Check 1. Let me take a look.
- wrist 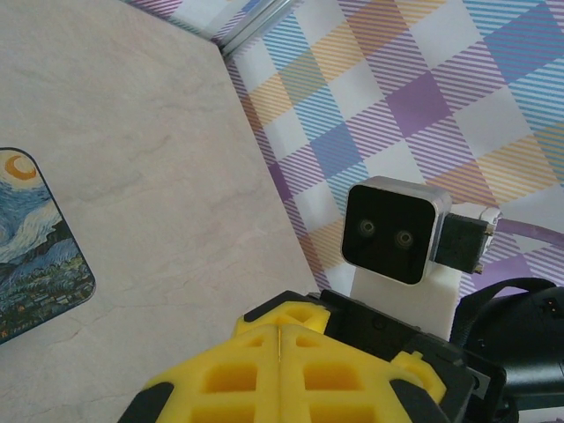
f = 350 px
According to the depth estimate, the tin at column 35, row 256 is 24.2 cm from the camera.
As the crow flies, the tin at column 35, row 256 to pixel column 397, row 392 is 26.5 cm.
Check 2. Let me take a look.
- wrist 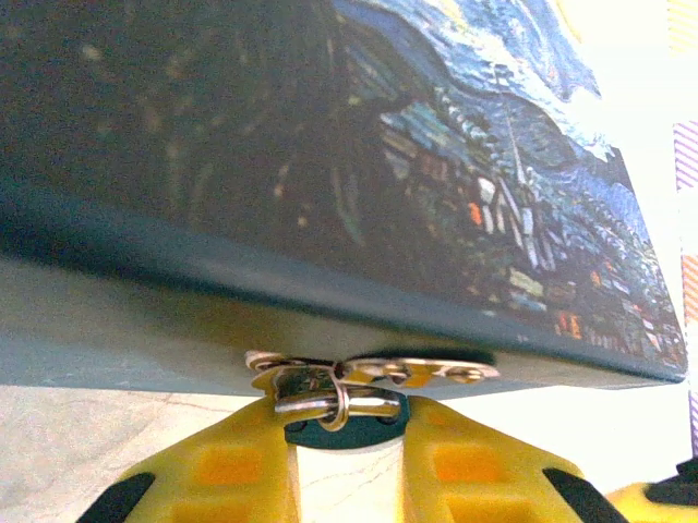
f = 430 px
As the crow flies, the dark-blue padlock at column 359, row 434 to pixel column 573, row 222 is 5.7 cm.
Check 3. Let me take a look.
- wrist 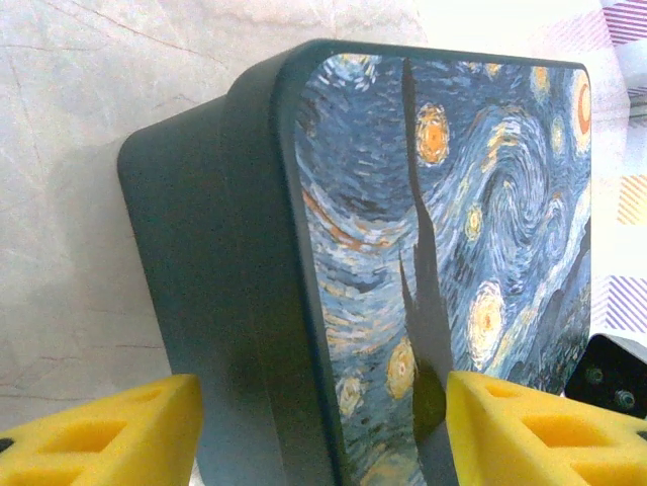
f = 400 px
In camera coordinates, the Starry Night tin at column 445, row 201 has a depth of 8.6 cm.
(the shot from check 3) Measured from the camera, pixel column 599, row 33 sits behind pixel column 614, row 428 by 41.7 cm.
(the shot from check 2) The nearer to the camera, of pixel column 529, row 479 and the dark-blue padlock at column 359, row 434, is pixel column 529, row 479.
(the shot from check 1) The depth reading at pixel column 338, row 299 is 17.4 cm.
